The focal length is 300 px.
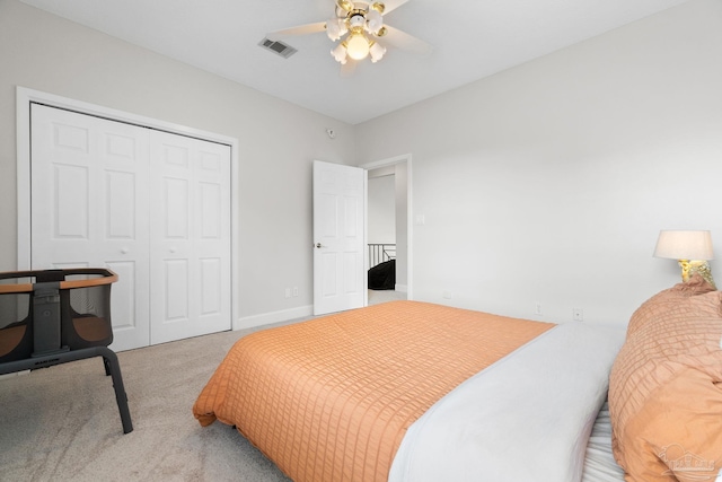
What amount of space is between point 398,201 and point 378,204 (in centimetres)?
264

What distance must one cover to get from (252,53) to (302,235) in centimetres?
205

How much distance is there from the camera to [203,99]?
10.3 feet

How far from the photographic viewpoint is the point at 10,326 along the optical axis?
4.37ft

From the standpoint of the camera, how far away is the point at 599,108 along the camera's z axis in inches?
102

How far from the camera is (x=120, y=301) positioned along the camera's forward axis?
2.66m

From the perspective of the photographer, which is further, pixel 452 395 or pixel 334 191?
pixel 334 191

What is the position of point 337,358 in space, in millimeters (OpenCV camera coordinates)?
(-93, 471, 1211)

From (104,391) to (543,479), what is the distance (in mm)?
2545

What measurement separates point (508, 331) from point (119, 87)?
11.8 feet

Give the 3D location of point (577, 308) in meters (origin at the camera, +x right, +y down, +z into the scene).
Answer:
(1.93, 0.60, 2.69)

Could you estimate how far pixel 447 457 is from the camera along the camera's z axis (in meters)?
0.67

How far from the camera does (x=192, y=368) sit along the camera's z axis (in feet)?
7.70

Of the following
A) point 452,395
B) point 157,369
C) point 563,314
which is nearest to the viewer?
point 452,395

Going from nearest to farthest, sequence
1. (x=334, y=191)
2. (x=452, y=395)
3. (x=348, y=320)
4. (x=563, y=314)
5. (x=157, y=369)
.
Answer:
1. (x=452, y=395)
2. (x=348, y=320)
3. (x=157, y=369)
4. (x=563, y=314)
5. (x=334, y=191)

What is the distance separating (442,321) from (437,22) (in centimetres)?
232

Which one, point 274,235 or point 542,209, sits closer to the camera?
point 542,209

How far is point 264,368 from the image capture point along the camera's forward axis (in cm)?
123

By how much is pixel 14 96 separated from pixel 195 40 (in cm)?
138

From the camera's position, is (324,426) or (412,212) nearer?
(324,426)

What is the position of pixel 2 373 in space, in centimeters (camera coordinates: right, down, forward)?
(-154, 57, 129)

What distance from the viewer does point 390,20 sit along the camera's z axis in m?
2.41

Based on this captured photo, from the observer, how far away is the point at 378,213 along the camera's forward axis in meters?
8.47
